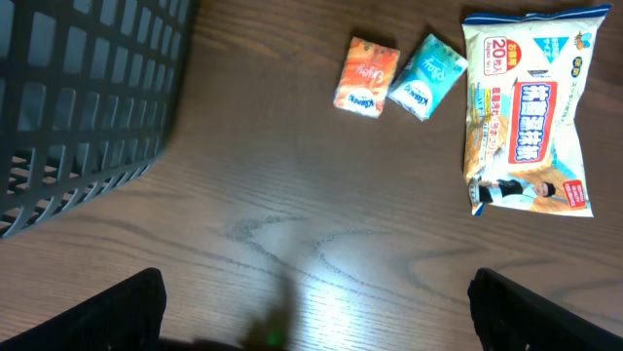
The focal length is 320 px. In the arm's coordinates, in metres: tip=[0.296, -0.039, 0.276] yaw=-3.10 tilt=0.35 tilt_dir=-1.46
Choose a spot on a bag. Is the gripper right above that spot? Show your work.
Bag: at (531, 50)
Where the gripper would land: (319, 179)
Gap right in the picture ≈ 0.211 m
Gap up in the picture ≈ 0.137 m
Picture right, in the arm's axes = (cos(yaw), sin(yaw)) = (cos(-3.10), sin(-3.10)) = (-0.999, -0.042)
Picture up, in the arm's axes = (-sin(yaw), cos(yaw)) = (0.042, -0.999)
Move = gap right × picture right + gap up × picture up = 0.211 × (-0.999, -0.042) + 0.137 × (0.042, -0.999) = (-0.205, -0.146) m
New position = tip + move = (0.296, -0.039) + (-0.205, -0.146) = (0.091, -0.185) m
Length of the move = √((-0.205)² + (-0.146)²) = 0.252 m
Lined up (within 0.02 m)? 0.252 ≥ 0.02, so no
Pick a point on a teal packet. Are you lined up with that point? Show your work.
Teal packet: at (435, 67)
Where the gripper would land: (319, 179)
Gap right in the picture ≈ 0.118 m
Gap up in the picture ≈ 0.121 m
Picture right, in the arm's axes = (cos(yaw), sin(yaw)) = (cos(-3.10), sin(-3.10)) = (-0.999, -0.042)
Picture up, in the arm's axes = (-sin(yaw), cos(yaw)) = (0.042, -0.999)
Move = gap right × picture right + gap up × picture up = 0.118 × (-0.999, -0.042) + 0.121 × (0.042, -0.999) = (-0.113, -0.126) m
New position = tip + move = (0.296, -0.039) + (-0.113, -0.126) = (0.183, -0.165) m
Length of the move = √((-0.113)² + (-0.126)²) = 0.169 m
Lined up (within 0.02 m)? 0.169 ≥ 0.02, so no
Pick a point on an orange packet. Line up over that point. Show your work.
Orange packet: at (371, 62)
Where the gripper would land: (319, 179)
Gap right in the picture ≈ 0.052 m
Gap up in the picture ≈ 0.127 m
Picture right, in the arm's axes = (cos(yaw), sin(yaw)) = (cos(-3.10), sin(-3.10)) = (-0.999, -0.042)
Picture up, in the arm's axes = (-sin(yaw), cos(yaw)) = (0.042, -0.999)
Move = gap right × picture right + gap up × picture up = 0.052 × (-0.999, -0.042) + 0.127 × (0.042, -0.999) = (-0.047, -0.129) m
New position = tip + move = (0.296, -0.039) + (-0.047, -0.129) = (0.249, -0.168) m
Length of the move = √((-0.047)² + (-0.129)²) = 0.137 m
Lined up already (within 0.02 m)? 0.137 ≥ 0.02, so no
